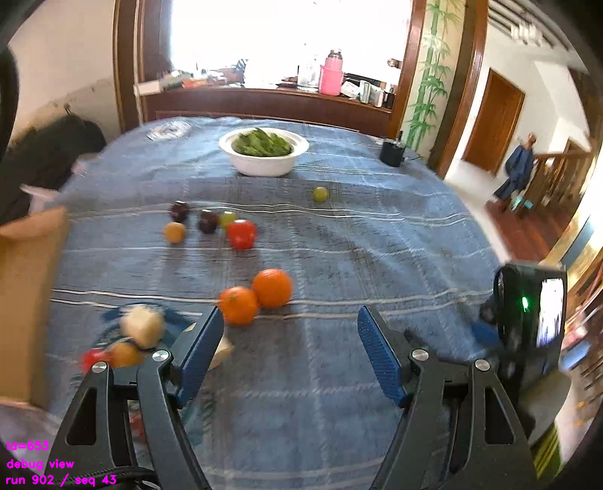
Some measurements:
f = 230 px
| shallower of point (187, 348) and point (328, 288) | point (187, 348) |
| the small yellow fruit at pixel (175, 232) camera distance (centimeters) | 26.5 |
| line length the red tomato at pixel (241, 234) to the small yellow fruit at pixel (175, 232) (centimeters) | 8.7 |
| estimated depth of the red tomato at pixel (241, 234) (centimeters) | 26.7 |
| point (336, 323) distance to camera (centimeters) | 22.2 |
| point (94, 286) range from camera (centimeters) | 20.8 |
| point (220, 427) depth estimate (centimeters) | 14.1 |
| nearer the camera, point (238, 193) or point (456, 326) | point (456, 326) |
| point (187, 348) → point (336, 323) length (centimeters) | 17.3 |
